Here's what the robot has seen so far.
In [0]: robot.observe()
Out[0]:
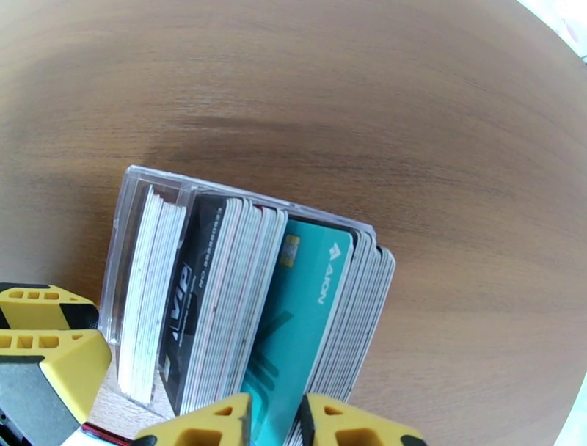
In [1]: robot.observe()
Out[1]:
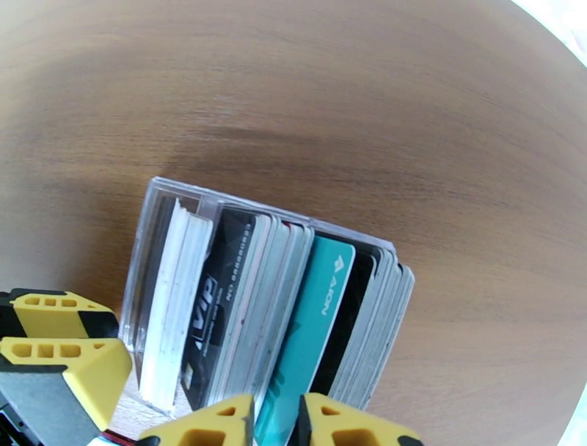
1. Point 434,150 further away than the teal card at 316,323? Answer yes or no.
yes
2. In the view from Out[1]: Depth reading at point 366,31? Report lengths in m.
Point 366,31 sits about 0.167m away.
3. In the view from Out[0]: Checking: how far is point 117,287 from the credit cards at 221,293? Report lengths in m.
~0.100m
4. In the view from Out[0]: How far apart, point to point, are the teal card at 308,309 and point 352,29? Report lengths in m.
About 0.179m.
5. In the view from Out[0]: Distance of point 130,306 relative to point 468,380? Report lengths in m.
Straight line: 0.228m.
